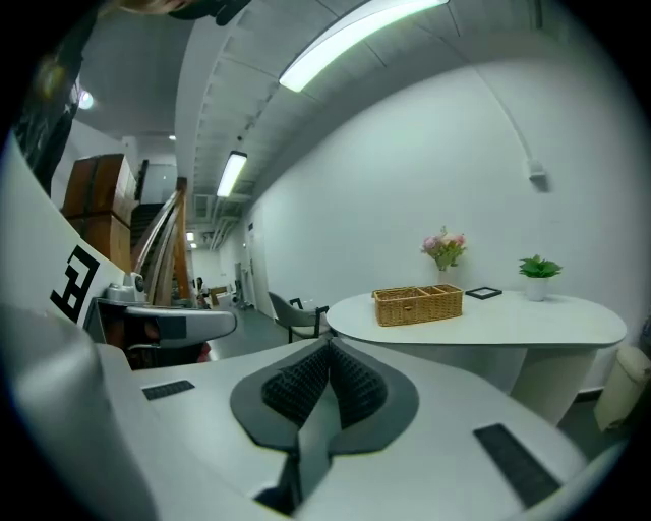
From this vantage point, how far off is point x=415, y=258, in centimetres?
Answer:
89.6 centimeters
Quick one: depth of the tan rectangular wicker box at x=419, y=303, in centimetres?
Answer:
46.8 centimeters
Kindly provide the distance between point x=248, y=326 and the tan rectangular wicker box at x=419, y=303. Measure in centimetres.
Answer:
292.3 centimeters
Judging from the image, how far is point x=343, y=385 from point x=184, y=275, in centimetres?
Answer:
263.4 centimeters
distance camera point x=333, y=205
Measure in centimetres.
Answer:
136.8 centimeters
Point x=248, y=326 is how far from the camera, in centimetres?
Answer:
255.1 centimeters
